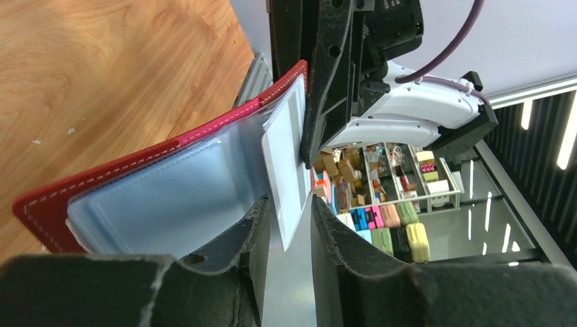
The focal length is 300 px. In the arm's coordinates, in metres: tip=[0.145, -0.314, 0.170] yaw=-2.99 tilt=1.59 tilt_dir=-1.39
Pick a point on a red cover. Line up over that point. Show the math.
Red cover: at (41, 206)
Spot straight below the gripper: (66, 254)
Offset right in the picture ~ -0.069 m
Offset up in the picture ~ -0.028 m, ignoring height (the point only appears above the landing spot because of the viewpoint)
Picture right, in the arm's axes = (cos(yaw), sin(yaw)) = (cos(-2.99), sin(-2.99)) = (-0.989, -0.151)
Picture up, in the arm's axes = (-sin(yaw), cos(yaw)) = (0.151, -0.989)
Move = offset right * picture right + offset up * picture up = -0.069 * (-0.989, -0.151) + (-0.028) * (0.151, -0.989) = (0.064, 0.038) m
Target = tip + move = (0.145, -0.314) + (0.064, 0.038) = (0.209, -0.276) m
Length of the move = sqrt(0.064**2 + 0.038**2) = 0.074 m
Already lined up (within 0.02 m)? 0.074 >= 0.02, so no
